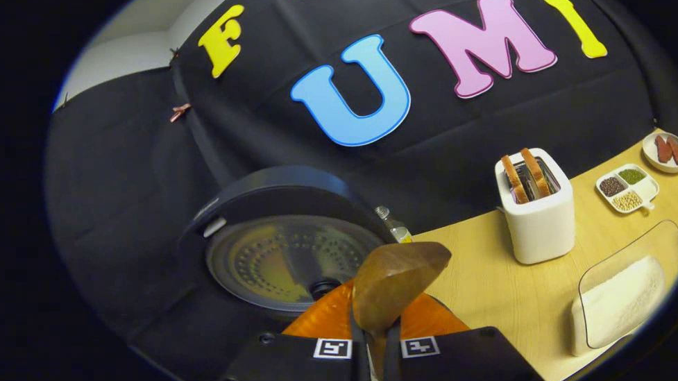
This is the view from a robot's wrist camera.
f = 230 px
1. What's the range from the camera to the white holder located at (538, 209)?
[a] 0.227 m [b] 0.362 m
[a] 0.227 m
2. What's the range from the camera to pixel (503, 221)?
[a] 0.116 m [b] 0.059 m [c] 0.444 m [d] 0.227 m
[c] 0.444 m
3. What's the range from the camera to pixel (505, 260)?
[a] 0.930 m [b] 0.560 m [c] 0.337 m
[c] 0.337 m
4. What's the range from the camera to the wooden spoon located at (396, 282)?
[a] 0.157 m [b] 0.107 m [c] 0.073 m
[c] 0.073 m
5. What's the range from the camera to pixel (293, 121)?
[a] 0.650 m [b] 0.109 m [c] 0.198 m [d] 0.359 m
[a] 0.650 m
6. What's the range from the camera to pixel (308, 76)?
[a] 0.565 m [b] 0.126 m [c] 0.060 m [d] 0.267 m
[a] 0.565 m
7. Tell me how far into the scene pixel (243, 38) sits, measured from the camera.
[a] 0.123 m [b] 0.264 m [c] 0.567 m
[c] 0.567 m
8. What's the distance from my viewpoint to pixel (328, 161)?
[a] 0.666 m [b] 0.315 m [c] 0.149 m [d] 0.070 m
[a] 0.666 m
